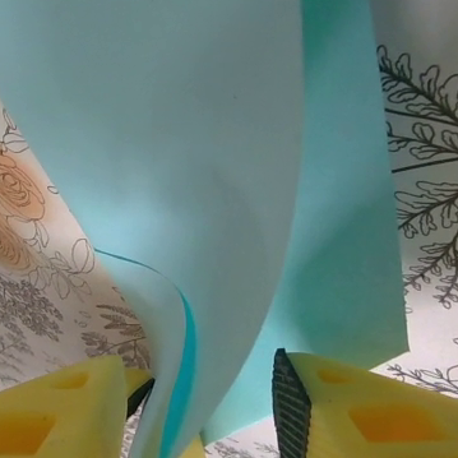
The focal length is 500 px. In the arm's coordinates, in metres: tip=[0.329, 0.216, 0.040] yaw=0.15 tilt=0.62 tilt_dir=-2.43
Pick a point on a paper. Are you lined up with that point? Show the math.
Paper: at (125, 12)
Going straight down, the gripper lands at: (251, 294)
Error right in the image ~ -0.030 m
Error up in the image ~ 0.054 m
Image right, in the arm's axes = (cos(yaw), sin(yaw)) = (cos(0.15), sin(0.15)) = (0.989, 0.149)
Image up, in the arm's axes = (-sin(yaw), cos(yaw)) = (-0.149, 0.989)
Move = error right * image right + error up * image up = -0.030 * (0.989, 0.149) + 0.054 * (-0.149, 0.989) = (-0.038, 0.049) m
New position = tip + move = (0.329, 0.216) + (-0.038, 0.049) = (0.291, 0.265) m
Length of the move = sqrt((-0.038)**2 + 0.049**2) = 0.062 m
Lined up (within 0.02 m)? 0.062 >= 0.02, so no
